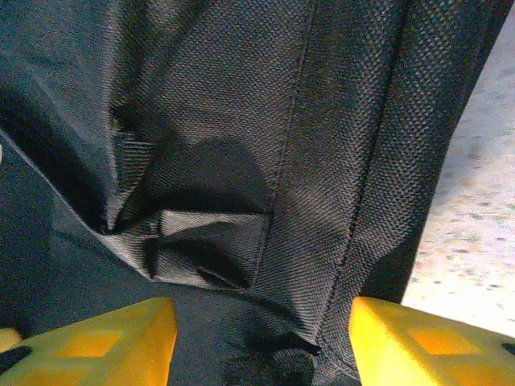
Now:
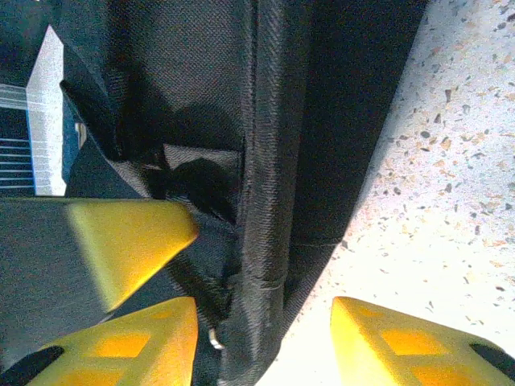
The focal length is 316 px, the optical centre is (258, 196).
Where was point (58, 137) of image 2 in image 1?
out of view
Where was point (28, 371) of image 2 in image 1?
on the gripper
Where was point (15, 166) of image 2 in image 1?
out of view
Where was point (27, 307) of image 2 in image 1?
out of view
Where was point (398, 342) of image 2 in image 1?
on the gripper
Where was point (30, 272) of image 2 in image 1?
out of view
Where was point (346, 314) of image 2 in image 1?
on the gripper
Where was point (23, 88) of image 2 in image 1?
out of view
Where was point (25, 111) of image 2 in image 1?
out of view
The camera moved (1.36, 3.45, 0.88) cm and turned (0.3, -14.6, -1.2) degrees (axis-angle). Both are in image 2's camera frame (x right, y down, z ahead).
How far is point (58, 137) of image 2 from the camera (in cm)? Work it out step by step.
Same point in image 1: out of view, so can't triangulate
Estimated depth: about 51.7 cm
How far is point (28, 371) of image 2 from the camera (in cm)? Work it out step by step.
Same point in image 1: it moves with the camera, so can't triangulate
Estimated depth: about 5.6 cm
